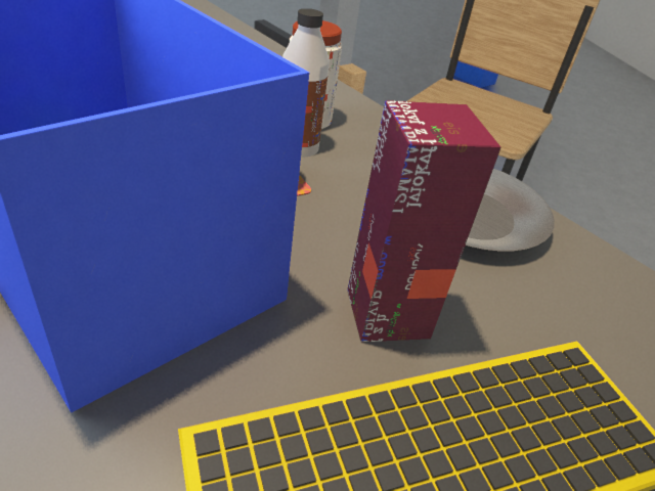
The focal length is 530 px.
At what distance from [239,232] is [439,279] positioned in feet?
0.546

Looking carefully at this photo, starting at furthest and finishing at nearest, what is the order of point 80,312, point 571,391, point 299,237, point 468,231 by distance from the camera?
point 299,237 > point 571,391 > point 468,231 > point 80,312

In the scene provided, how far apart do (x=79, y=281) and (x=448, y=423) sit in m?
0.278

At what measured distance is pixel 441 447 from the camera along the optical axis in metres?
0.385

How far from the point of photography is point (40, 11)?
0.497 metres

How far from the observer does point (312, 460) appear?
0.365m

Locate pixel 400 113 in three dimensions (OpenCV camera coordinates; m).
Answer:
(0.053, -0.096, 0.382)

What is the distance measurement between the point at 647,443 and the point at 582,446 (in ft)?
0.188

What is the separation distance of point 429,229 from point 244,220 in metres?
0.140

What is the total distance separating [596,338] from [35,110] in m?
0.605

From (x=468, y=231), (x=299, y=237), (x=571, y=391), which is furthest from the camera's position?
(x=299, y=237)

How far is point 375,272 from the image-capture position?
1.397 ft

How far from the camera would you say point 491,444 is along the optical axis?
0.392 meters

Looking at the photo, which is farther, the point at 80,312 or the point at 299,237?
the point at 299,237

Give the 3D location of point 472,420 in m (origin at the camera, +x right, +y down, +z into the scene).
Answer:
(0.110, 0.134, 0.403)

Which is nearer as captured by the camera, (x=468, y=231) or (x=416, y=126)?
(x=416, y=126)

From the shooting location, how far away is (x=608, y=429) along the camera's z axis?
0.415m

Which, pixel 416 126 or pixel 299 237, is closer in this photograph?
pixel 416 126

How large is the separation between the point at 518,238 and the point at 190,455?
42.6cm

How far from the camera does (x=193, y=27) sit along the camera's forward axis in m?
0.442

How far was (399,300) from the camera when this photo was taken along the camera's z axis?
444 millimetres

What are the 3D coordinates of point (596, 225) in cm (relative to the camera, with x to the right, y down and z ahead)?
(112.0, -8.3, 220.6)

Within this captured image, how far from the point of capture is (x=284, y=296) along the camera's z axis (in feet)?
1.617
